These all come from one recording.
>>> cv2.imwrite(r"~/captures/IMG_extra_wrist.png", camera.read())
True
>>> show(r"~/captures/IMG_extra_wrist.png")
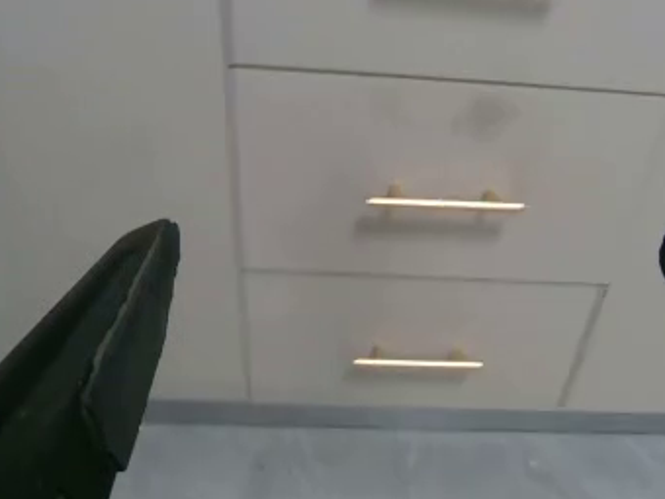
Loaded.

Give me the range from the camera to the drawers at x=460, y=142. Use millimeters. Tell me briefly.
598 millimetres, roughly.

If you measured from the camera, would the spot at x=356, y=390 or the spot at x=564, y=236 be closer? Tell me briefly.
The spot at x=564, y=236 sits closer.

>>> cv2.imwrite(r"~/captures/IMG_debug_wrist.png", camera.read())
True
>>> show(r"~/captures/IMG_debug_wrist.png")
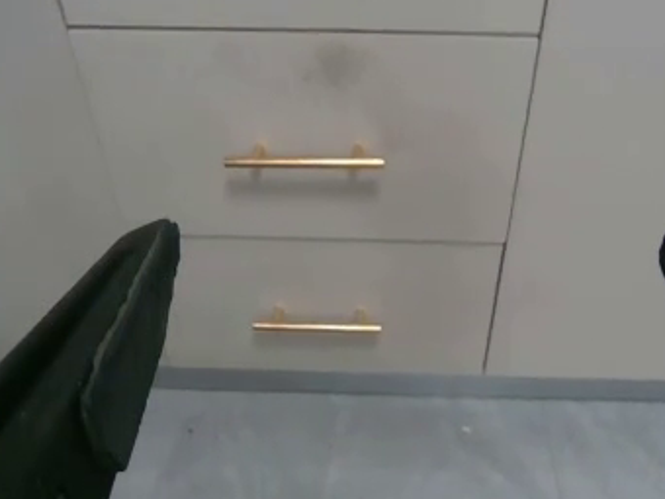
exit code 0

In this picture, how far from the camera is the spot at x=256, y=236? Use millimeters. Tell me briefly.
Maybe 674 millimetres.

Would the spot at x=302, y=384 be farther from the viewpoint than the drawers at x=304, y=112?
Yes

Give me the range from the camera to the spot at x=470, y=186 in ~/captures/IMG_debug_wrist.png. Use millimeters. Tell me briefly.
Around 616 millimetres.

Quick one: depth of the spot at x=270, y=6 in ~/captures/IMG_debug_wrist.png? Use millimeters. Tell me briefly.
It's roughly 530 millimetres from the lens.

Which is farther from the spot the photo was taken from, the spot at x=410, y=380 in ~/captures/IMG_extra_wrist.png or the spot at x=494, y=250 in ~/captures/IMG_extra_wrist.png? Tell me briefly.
Farther: the spot at x=410, y=380 in ~/captures/IMG_extra_wrist.png

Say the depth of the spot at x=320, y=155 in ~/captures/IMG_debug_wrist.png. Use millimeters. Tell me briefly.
Roughly 609 millimetres.

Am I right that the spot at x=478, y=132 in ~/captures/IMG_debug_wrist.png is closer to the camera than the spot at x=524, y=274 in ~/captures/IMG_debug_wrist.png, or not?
Yes

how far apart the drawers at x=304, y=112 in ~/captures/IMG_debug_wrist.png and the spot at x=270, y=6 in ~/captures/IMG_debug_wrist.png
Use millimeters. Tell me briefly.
Looks like 95 millimetres.

